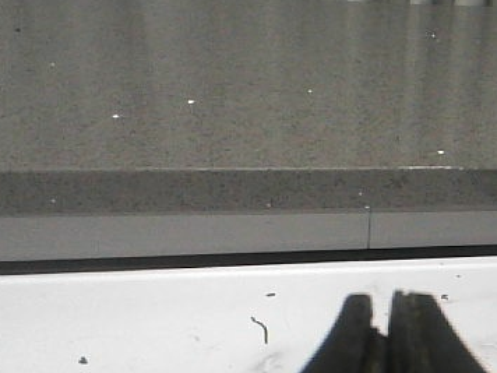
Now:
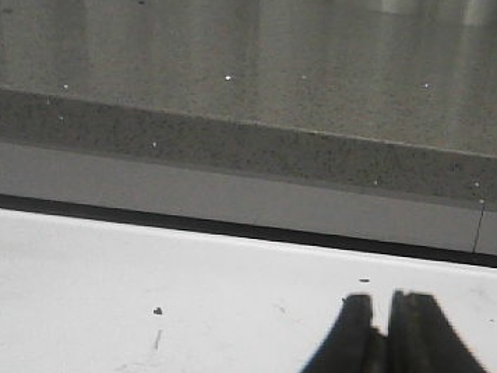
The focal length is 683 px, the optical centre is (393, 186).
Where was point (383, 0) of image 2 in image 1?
out of view
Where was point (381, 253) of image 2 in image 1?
[285, 262]
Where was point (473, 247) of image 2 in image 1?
[367, 244]
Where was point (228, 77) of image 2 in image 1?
[115, 116]
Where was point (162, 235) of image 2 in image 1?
[77, 281]
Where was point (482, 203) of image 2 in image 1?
[367, 208]
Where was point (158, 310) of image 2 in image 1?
[83, 360]
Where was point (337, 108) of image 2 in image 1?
[225, 135]
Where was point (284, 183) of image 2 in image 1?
[184, 217]
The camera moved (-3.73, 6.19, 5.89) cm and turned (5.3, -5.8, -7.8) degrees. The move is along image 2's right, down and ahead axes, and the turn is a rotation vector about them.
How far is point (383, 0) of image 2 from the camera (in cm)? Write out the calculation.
Same point in image 1: out of view, so can't triangulate
Depth by eye: about 110.9 cm
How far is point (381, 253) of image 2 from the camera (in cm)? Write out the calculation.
Same point in image 1: (285, 262)
Lens distortion: small
Without the rotation = (285, 262) rotated by (-5.3, 5.8, 7.8) degrees = (340, 315)
Parallax in y = 315 - 253 = 62 px
Pixels from centre = 315 - 186 = 129 px
Depth = (focal length * move down - pixels from centre * move ahead) / parallax = (683 * 6.19 - 129 * 5.89) / 62 = (4227.77 - 759.81) / 62 = 3467.96 / 62 = 55.9 cm
